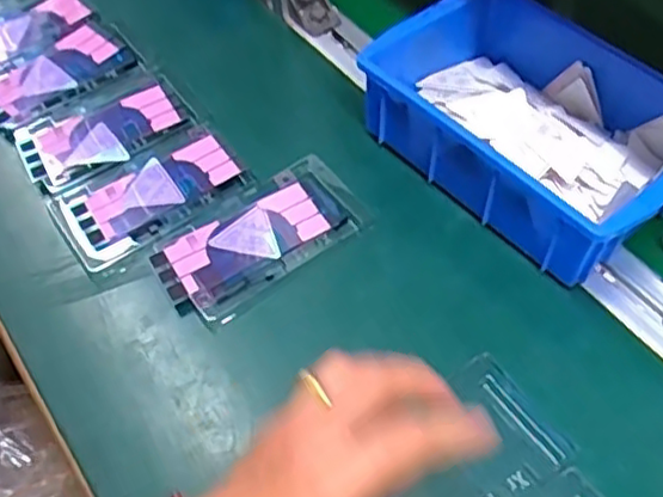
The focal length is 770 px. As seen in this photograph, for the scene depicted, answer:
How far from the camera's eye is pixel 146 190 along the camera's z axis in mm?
508

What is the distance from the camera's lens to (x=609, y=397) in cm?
42.9

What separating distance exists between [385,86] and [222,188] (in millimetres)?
127

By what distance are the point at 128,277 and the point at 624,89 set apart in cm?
34.0

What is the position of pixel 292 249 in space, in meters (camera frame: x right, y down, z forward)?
(-0.025, 0.000, 0.481)

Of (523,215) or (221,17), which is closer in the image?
(523,215)

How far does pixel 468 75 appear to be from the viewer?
549 mm

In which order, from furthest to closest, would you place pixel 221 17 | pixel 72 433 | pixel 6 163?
1. pixel 221 17
2. pixel 6 163
3. pixel 72 433

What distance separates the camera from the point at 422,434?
12.76 inches

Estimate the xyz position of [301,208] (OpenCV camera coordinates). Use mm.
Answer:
(-19, -26, 495)

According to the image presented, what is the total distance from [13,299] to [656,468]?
15.17 inches

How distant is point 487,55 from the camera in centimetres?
57.6

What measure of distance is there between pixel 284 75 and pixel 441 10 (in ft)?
0.533

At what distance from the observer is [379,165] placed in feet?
1.737

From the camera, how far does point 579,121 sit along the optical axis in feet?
1.741

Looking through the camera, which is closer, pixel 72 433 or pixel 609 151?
pixel 72 433

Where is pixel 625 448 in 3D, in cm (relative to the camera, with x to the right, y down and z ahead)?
(15.4, 10.5, 40.7)

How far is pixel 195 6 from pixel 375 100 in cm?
23.7

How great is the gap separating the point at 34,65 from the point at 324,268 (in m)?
0.289

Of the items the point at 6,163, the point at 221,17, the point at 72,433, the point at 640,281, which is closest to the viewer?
the point at 72,433

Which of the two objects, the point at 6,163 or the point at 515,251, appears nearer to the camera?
the point at 515,251

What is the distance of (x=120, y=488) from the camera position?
40.0cm

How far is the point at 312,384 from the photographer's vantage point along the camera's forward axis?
347mm
